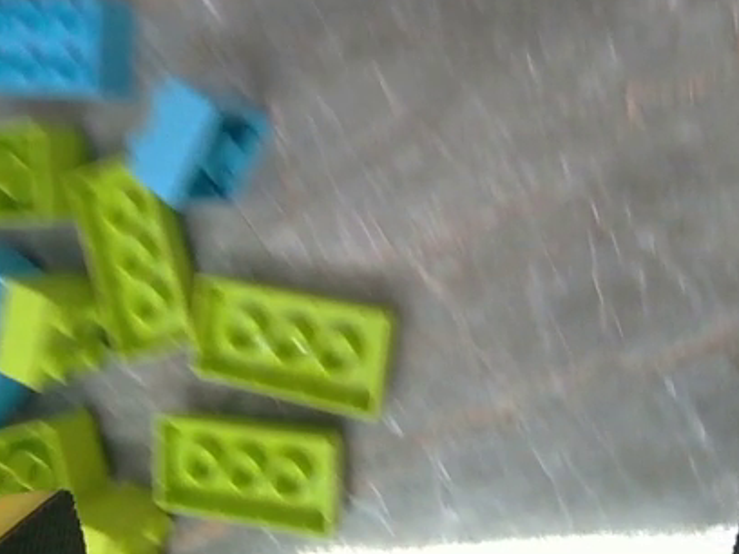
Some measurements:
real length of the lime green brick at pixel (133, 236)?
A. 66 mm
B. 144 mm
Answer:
A
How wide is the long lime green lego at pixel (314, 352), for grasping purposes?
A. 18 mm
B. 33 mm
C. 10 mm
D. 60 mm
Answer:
B
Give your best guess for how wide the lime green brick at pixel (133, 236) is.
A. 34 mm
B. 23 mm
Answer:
A
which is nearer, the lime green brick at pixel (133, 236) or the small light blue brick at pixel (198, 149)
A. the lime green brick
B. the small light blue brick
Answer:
B
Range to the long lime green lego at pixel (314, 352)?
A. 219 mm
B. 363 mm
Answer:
A
